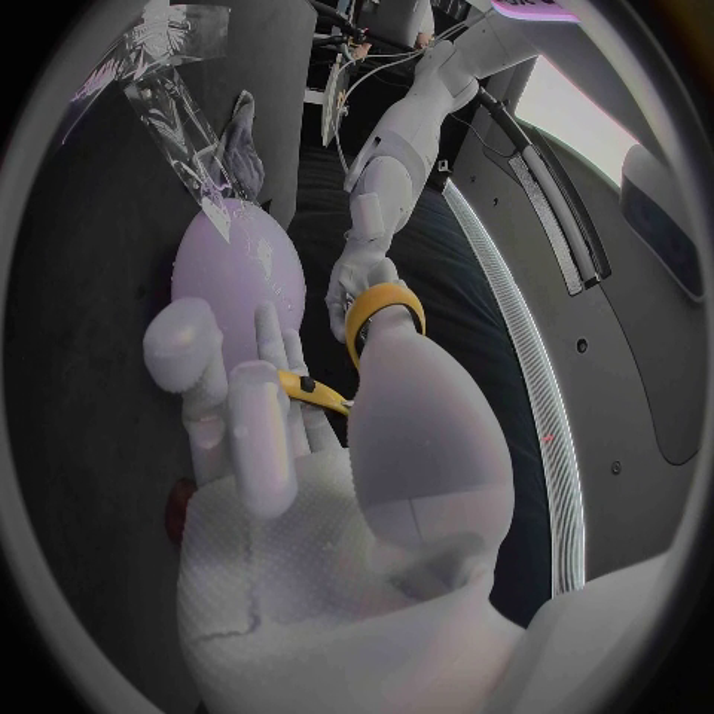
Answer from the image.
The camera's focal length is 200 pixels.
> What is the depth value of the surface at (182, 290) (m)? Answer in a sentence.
That's 0.14 m.
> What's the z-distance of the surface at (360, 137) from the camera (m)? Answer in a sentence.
It's 1.93 m away.
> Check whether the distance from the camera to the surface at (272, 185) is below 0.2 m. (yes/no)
No.
